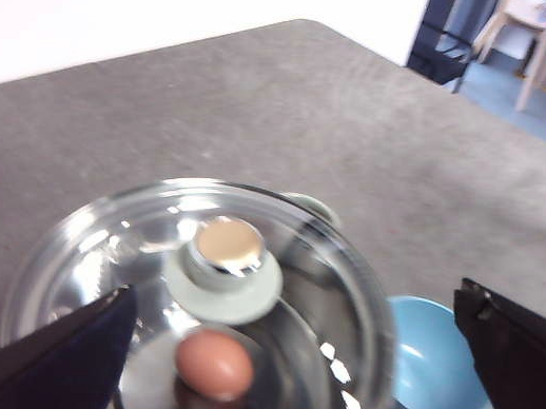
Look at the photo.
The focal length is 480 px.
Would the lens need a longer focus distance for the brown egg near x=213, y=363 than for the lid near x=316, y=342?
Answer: no
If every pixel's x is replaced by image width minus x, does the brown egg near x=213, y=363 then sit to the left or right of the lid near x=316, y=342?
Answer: right
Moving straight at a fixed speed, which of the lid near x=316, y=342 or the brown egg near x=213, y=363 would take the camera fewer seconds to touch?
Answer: the brown egg
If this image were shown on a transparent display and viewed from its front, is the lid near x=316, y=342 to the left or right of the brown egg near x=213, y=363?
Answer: right
